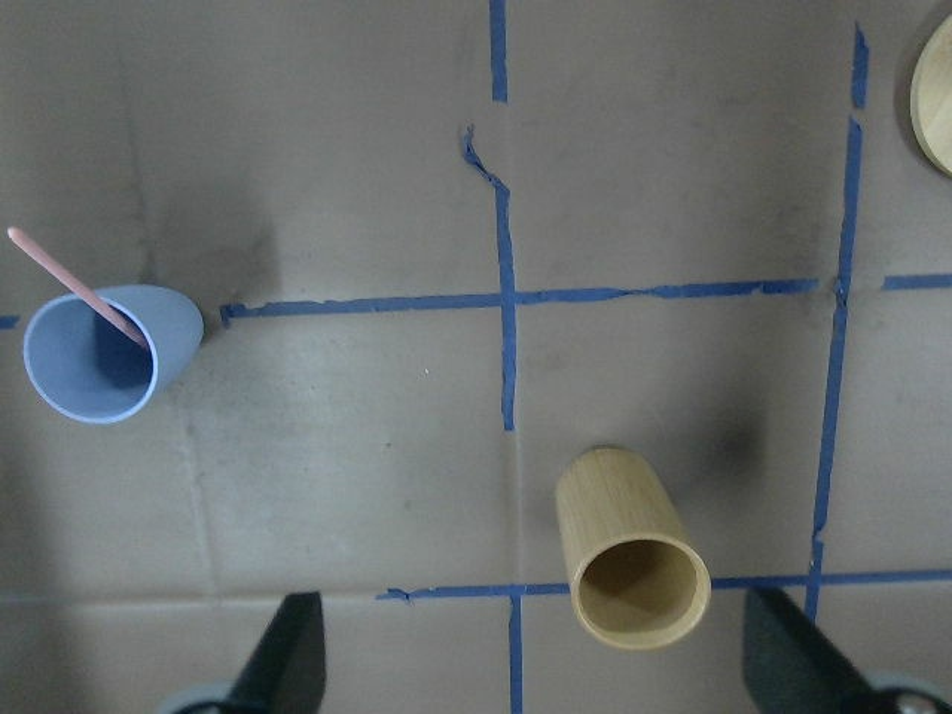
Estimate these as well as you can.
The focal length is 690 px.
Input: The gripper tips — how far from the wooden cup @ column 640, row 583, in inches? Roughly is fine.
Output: approx. 13 in
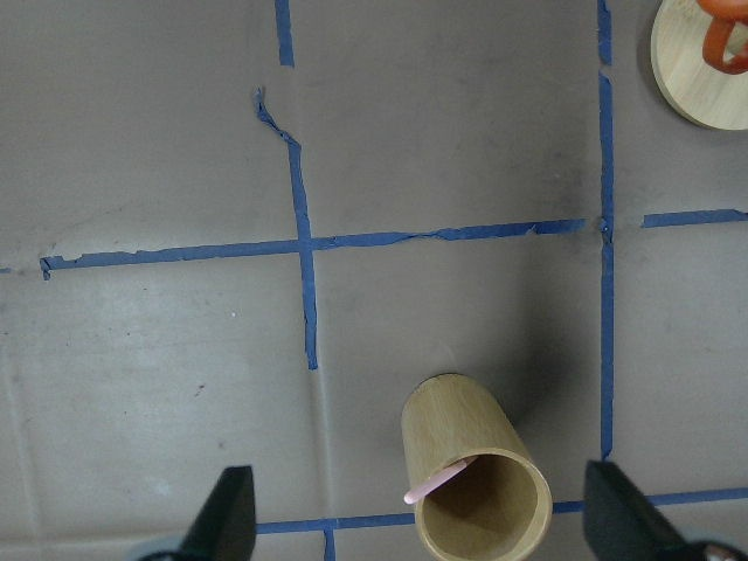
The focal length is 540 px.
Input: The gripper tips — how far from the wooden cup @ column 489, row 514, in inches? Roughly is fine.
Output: approx. 10 in
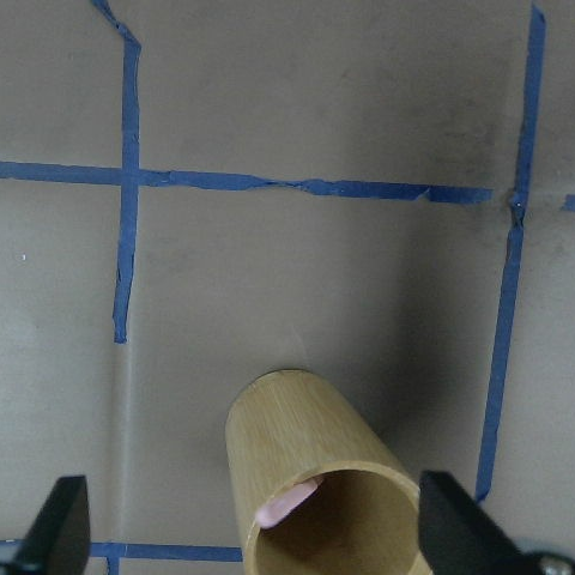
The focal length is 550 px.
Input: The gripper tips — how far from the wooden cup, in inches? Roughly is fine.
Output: approx. 4 in
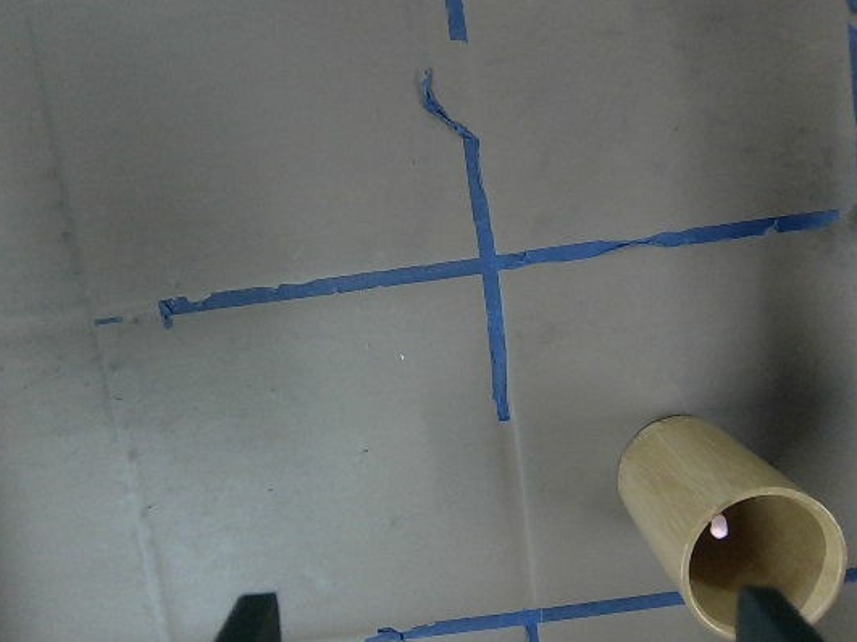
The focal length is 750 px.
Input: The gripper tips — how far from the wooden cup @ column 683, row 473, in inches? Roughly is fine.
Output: approx. 11 in
